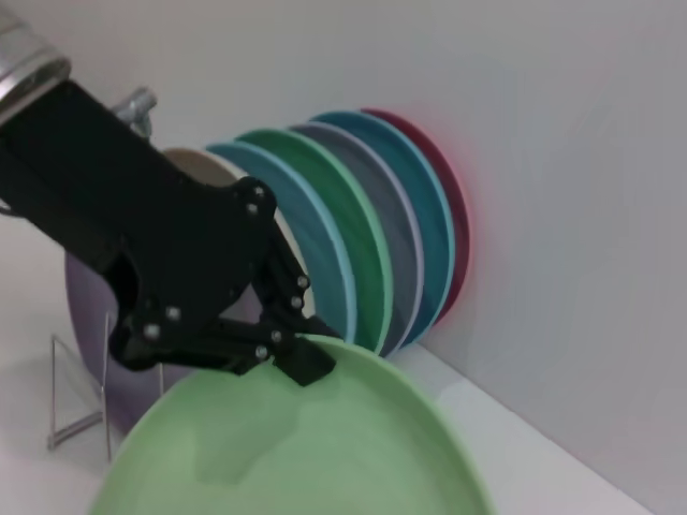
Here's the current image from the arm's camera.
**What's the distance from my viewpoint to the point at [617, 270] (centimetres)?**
approximately 43.2 centimetres

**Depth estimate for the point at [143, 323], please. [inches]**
approximately 8.4 inches

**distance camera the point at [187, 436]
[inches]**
approximately 11.7 inches

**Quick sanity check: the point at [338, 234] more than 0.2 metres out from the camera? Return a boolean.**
true

